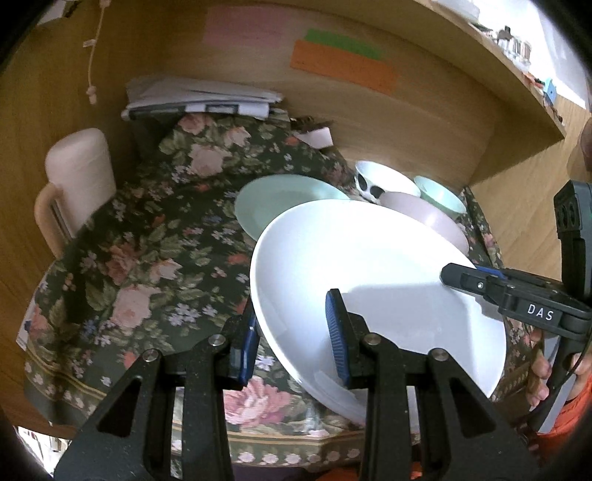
Query: What is the depth value of the large white plate seen at <370, 259> in millimeters? No need to be exact.
Result: 171 mm
Query: camera to the mint plate seen at <281, 199> distance pls
Use millimeters. No need to be exact.
Result: 347 mm
Query: What's the distance to the mint bowl seen at <440, 194> from the camera position in millimeters? No need to be exact.
Result: 480 mm
Query: What distance is there between the floral cloth seen at <147, 259> and the mint plate seen at <281, 199> in millimeters? No need to be exact.
Result: 211 mm
Query: Depth comparison between the surface at <150, 174> and the white spotted bowl seen at <384, 177>: which is farther?
Result: the white spotted bowl seen at <384, 177>
Query: Please report the distance between the lens and the floral cloth seen at <147, 259>. Use millimeters. No need to be exact.
Result: 215 mm
Query: What's the front-to-back distance from the surface at <358, 330> to the surface at <189, 310>, relative to the camera in millimeters? No need to be exact.
Result: 99 mm
